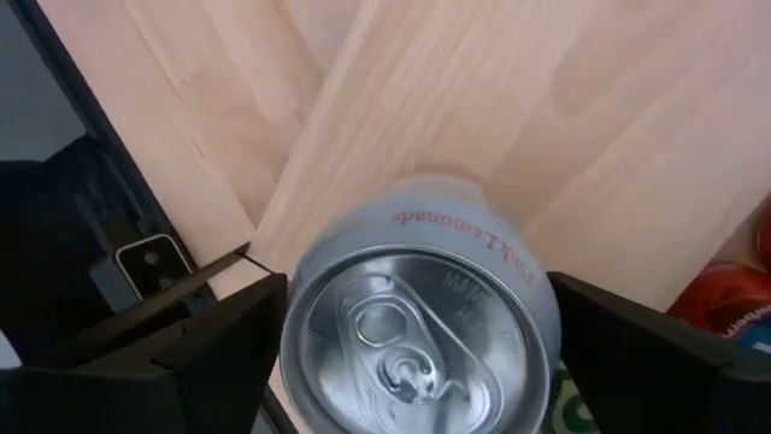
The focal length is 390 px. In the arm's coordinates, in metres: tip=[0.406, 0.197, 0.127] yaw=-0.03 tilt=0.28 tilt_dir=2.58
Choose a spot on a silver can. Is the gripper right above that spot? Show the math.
Silver can: pixel (421, 320)
Where the gripper would land: (421, 285)
Offset right in the image ~ 0.004 m
Offset up in the image ~ 0.002 m
Image right, in the arm's axes = (cos(yaw), sin(yaw)) = (cos(-0.03), sin(-0.03)) = (1.000, -0.030)
Image up, in the arm's axes = (-sin(yaw), cos(yaw)) = (0.030, 1.000)
Move = offset right * image right + offset up * image up = 0.004 * (1.000, -0.030) + 0.002 * (0.030, 1.000) = (0.004, 0.002) m
New position = tip + move = (0.406, 0.197) + (0.004, 0.002) = (0.410, 0.199) m
Length of the move = sqrt(0.004**2 + 0.002**2) = 0.004 m
Lined up (within 0.02 m)? 0.004 < 0.02, so yes
